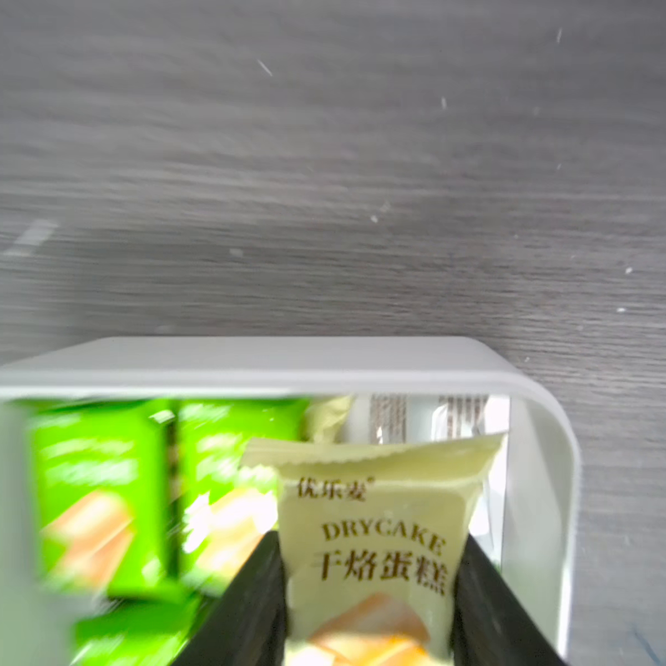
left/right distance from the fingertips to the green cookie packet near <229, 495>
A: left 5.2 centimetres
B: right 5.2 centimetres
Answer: A: left 5.2 centimetres
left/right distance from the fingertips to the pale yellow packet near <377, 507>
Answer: left 0.1 centimetres
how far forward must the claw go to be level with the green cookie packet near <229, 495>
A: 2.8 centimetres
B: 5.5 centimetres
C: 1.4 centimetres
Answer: A: 2.8 centimetres
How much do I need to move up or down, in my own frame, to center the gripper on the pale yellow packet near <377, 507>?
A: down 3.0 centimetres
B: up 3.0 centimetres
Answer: B: up 3.0 centimetres
